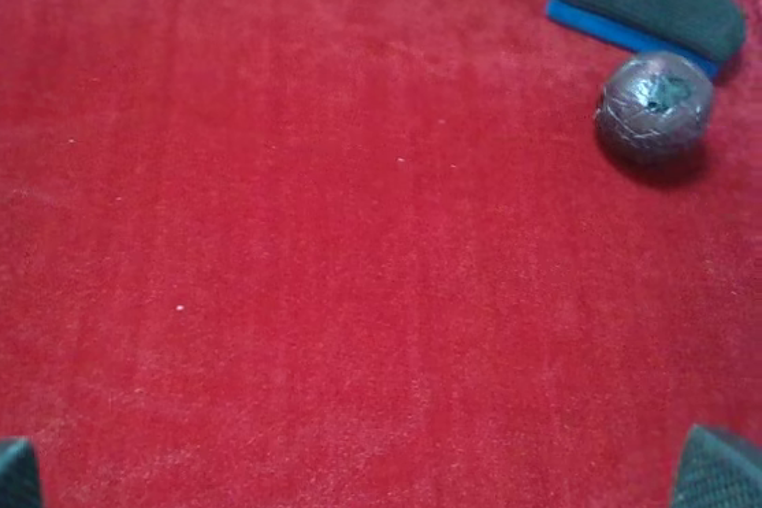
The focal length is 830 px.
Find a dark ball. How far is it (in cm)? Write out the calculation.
Location: (657, 100)
Edge pixels: (636, 162), (673, 53)
Size in pixels = √((673 - 636)² + (162 - 53)²) = 115 px
Real size ≈ 5.8 cm
Distance from the camera = focal length · real size / size in pixels = 830 · 5.8 / 115 = 41.9 cm
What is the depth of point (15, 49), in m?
0.472
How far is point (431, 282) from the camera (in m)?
0.405
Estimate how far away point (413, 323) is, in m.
0.389
